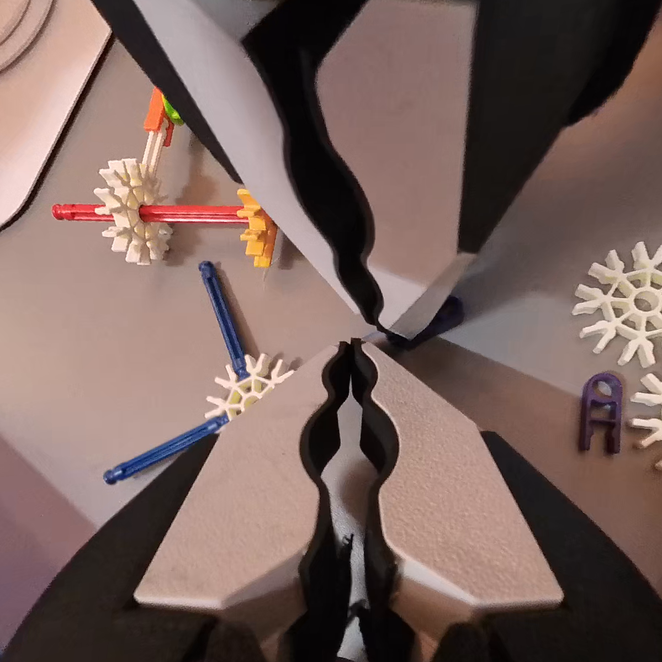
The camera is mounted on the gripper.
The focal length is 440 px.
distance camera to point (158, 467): 17.3 centimeters.
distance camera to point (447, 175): 7.4 centimeters.
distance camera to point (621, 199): 14.9 centimeters.
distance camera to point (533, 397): 13.8 centimeters.
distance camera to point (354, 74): 7.0 centimeters.
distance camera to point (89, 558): 6.7 centimeters.
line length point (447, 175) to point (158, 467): 15.4 centimeters.
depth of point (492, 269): 15.5 centimeters.
